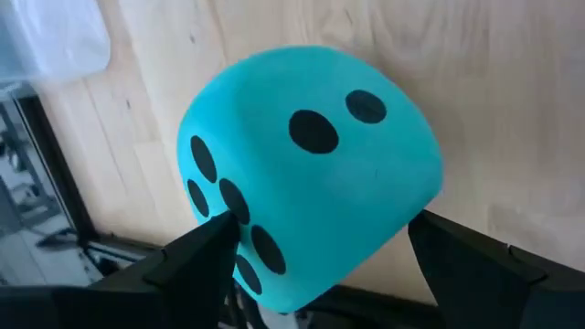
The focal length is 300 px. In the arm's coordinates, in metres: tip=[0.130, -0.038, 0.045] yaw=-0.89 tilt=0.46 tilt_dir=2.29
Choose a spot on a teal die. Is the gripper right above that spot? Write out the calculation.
Teal die: at (307, 169)
Spot straight below the gripper: (322, 219)
Error right in the picture ≈ 0.003 m
Error up in the picture ≈ 0.028 m
Picture right, in the arm's axes = (cos(yaw), sin(yaw)) = (cos(-0.89), sin(-0.89)) = (0.629, -0.777)
Picture up, in the arm's axes = (-sin(yaw), cos(yaw)) = (0.777, 0.629)
Move = error right · picture right + error up · picture up = 0.003 · (0.629, -0.777) + 0.028 · (0.777, 0.629) = (0.024, 0.015) m
New position = tip + move = (0.130, -0.038) + (0.024, 0.015) = (0.154, -0.023) m
Length of the move = √(0.024² + 0.015²) = 0.028 m
Lined up (within 0.02 m)? 0.028 ≥ 0.02, so no
